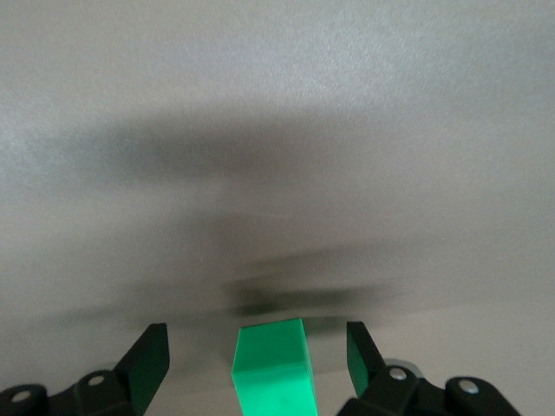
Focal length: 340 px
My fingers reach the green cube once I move 7mm right, 10mm down and 13mm back.
